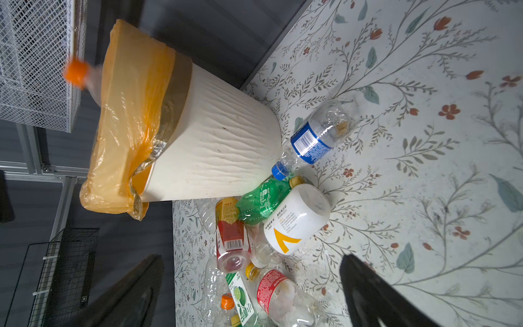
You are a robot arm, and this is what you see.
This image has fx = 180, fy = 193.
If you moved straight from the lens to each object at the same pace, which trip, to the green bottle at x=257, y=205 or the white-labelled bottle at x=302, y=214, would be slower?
The green bottle
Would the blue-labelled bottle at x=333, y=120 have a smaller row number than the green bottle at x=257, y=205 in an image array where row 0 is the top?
Yes
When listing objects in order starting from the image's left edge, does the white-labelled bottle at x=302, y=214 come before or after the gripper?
After
